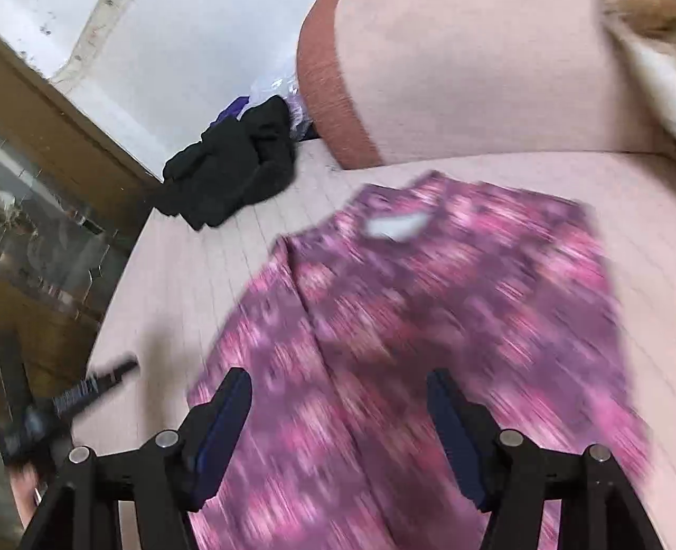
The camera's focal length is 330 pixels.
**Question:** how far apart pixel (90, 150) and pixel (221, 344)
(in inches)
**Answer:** My estimate is 40.8 in.

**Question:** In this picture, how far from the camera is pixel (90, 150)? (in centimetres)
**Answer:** The camera is 84.7 cm from pixel (90, 150).

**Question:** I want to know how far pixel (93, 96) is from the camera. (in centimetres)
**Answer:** About 78.9 cm.

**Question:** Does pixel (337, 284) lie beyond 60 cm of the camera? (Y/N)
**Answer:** N

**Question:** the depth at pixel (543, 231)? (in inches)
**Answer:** 10.1 in, roughly.

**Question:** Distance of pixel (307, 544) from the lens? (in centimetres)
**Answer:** Close to 22.3 cm.

